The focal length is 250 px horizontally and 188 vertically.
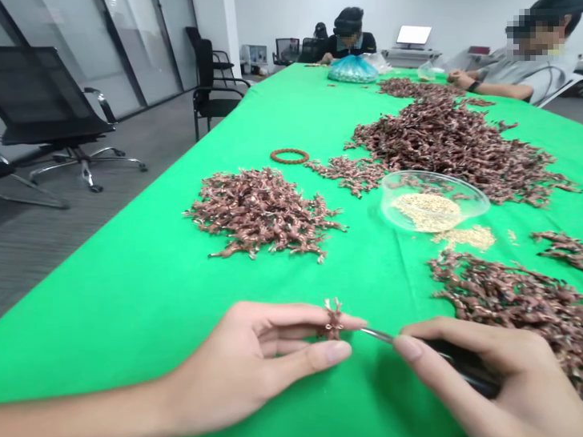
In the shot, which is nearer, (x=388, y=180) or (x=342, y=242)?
(x=342, y=242)

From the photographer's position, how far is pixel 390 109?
3.193 ft

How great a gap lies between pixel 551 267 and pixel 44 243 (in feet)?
5.875

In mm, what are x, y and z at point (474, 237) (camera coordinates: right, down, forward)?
(260, 37, 358)

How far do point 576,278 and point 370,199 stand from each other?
282 millimetres

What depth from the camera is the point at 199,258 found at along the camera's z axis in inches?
12.05

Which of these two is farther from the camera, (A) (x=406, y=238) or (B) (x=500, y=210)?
(B) (x=500, y=210)

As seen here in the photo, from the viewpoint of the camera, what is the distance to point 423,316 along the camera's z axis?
0.255 m

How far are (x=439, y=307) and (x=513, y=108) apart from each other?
1.284 m

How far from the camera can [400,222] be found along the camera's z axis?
1.237 ft

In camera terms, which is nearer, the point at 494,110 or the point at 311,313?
the point at 311,313

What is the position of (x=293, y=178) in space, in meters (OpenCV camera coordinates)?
(0.004, -0.100, 0.474)

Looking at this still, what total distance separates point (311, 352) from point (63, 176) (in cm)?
217.0

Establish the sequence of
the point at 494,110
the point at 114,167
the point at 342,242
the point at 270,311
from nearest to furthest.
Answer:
the point at 270,311 → the point at 342,242 → the point at 494,110 → the point at 114,167

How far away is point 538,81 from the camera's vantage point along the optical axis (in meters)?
1.116

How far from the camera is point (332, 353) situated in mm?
172

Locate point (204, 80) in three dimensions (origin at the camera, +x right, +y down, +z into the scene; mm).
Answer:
(-661, -1401, 1933)

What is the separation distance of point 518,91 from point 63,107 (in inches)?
111.37

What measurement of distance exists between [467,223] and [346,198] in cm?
19.1

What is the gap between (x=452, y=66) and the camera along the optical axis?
513.0cm

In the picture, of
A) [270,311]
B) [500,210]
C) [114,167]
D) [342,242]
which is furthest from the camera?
[114,167]

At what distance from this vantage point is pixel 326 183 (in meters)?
0.461

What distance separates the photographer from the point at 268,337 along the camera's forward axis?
0.199m
